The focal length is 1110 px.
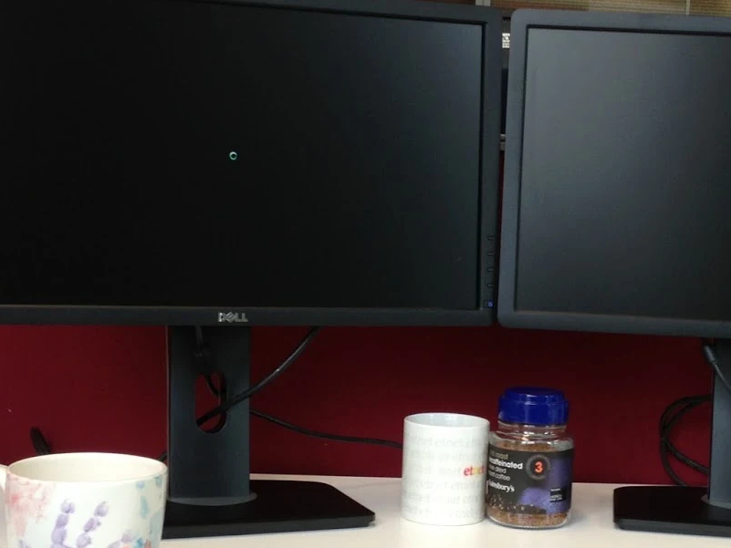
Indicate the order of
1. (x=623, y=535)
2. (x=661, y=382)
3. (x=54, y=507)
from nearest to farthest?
1. (x=54, y=507)
2. (x=623, y=535)
3. (x=661, y=382)

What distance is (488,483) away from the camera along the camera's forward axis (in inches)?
41.3

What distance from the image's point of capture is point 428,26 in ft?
3.50

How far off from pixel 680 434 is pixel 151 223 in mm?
632

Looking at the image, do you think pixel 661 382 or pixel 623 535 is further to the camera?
pixel 661 382

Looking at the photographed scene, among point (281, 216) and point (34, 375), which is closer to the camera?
point (281, 216)

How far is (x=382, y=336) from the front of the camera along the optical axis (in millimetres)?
1242

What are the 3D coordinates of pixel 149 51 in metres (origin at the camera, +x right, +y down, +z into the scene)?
(-0.19, -0.20, 1.03)

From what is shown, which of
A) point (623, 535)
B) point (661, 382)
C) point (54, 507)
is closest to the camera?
point (54, 507)

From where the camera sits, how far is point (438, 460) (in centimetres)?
104

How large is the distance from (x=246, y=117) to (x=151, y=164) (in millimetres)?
96

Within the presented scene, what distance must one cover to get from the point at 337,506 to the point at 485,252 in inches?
11.2

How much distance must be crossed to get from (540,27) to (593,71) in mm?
67

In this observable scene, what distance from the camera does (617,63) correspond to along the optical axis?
106 cm

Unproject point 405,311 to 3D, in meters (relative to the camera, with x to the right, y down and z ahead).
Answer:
(0.04, 0.04, 1.07)

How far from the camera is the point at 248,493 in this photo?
1099mm

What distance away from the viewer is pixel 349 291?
1071 mm

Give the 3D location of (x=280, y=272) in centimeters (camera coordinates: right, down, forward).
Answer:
(-8, 0, 106)

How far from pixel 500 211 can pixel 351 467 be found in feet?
1.15

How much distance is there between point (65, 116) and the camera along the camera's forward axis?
1016 millimetres

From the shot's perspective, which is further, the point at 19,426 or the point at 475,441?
the point at 19,426

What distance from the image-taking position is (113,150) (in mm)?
1026

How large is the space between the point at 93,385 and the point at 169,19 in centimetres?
43
